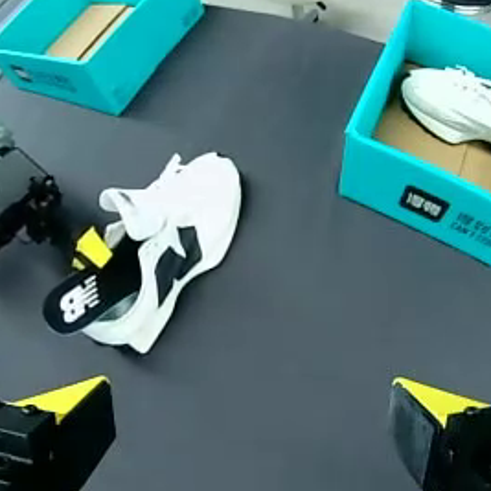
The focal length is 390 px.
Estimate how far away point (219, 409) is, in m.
0.450
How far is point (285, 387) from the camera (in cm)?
44.8
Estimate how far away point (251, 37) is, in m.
0.649
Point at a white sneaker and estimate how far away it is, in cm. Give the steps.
Location: (181, 216)
Edges: (152, 346), (176, 154)
Apparent size = sqrt((176 - 152)^2 + (346 - 154)^2) = 193 px
Real size: about 25.0 cm
Depth = focal length * real size / apparent size = 390 * 25.0 / 193 = 50.5 cm
